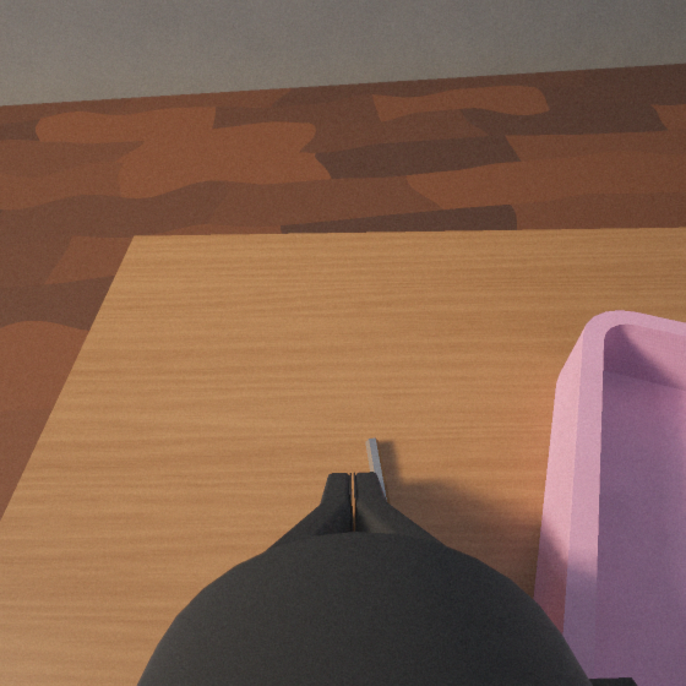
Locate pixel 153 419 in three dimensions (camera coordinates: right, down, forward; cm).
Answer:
(-8.1, 3.3, 20.5)

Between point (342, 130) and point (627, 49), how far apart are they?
34.9 cm

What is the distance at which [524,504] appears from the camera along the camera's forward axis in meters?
0.178

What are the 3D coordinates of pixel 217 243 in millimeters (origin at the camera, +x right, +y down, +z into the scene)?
(-75, -60, 285)

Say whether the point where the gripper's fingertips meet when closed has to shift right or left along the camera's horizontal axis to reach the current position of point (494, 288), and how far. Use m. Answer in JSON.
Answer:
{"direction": "right", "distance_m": 0.077}

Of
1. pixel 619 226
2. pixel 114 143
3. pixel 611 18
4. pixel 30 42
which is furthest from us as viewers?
pixel 611 18

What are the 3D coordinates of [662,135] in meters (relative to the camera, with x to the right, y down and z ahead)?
(0.241, -0.157, 0.360)

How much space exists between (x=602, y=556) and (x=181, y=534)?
0.483ft

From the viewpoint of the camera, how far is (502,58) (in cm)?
49.0

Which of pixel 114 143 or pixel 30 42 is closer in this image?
pixel 114 143

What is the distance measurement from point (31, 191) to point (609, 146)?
41.2 cm

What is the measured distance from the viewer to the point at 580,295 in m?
0.249

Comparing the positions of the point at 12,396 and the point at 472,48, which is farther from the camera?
the point at 472,48

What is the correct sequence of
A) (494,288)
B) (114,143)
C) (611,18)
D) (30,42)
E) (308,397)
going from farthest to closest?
1. (611,18)
2. (30,42)
3. (114,143)
4. (494,288)
5. (308,397)

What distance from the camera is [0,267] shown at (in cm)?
27.4

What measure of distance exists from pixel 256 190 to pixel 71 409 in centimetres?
18.4

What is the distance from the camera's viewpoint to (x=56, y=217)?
12.04 inches

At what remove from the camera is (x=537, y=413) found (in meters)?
0.203

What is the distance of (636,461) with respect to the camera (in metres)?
0.185

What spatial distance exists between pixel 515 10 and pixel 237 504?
0.515 metres

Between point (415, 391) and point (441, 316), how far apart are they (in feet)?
0.160

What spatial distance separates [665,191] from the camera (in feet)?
1.020

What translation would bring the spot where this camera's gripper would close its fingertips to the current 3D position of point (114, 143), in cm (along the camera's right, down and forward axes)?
(-18.0, -21.1, 19.7)

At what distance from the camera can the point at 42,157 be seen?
1.172 feet

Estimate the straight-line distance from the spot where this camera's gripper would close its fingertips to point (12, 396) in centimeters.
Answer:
16.2

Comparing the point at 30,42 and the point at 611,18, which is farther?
the point at 611,18
